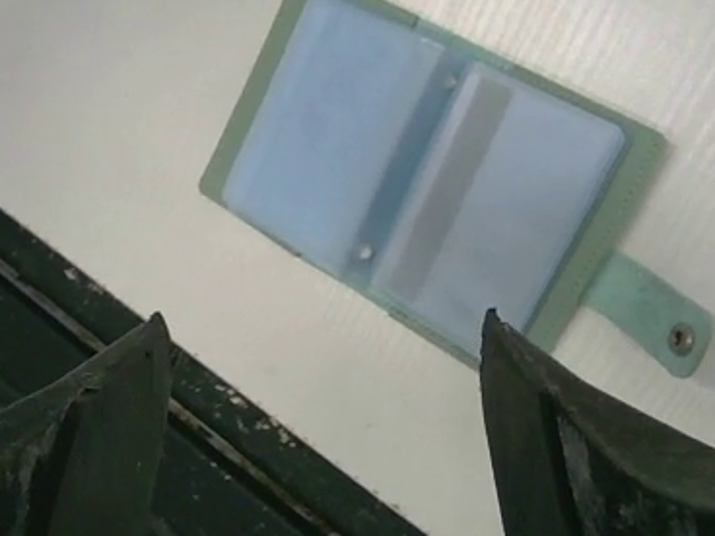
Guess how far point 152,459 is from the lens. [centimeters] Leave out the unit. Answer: 13.6
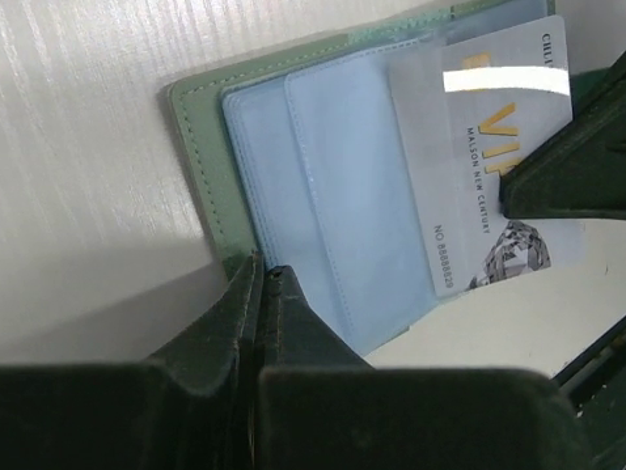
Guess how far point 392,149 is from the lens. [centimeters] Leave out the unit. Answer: 16.6
